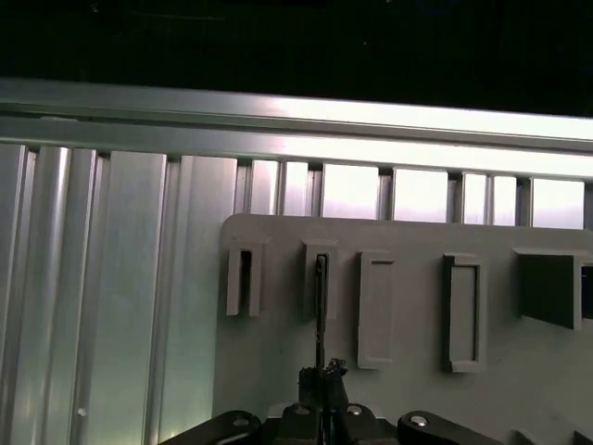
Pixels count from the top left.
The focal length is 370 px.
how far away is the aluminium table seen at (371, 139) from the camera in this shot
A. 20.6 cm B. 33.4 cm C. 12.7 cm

A. 20.6 cm

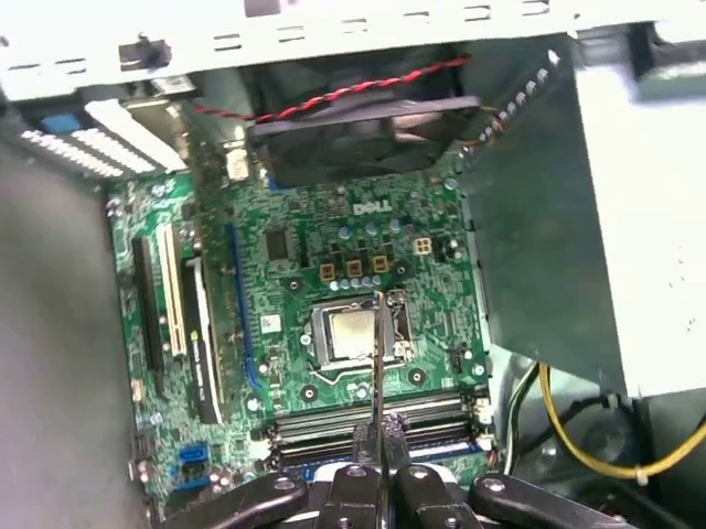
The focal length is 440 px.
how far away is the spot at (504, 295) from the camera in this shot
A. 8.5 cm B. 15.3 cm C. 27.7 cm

C. 27.7 cm

